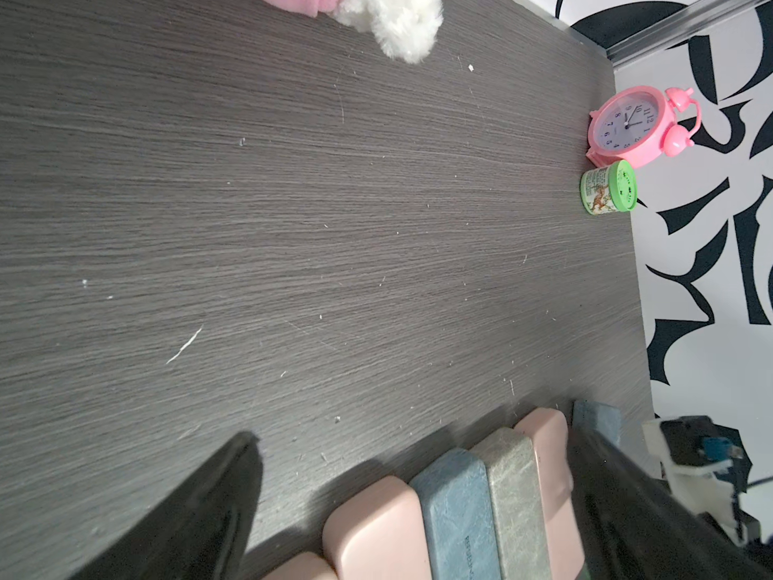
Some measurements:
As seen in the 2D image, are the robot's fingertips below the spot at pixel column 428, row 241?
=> Yes.
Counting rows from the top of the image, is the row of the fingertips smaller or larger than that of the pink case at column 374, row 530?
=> The row number is smaller for the fingertips.
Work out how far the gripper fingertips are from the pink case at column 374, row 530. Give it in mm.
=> It's 189 millimetres.
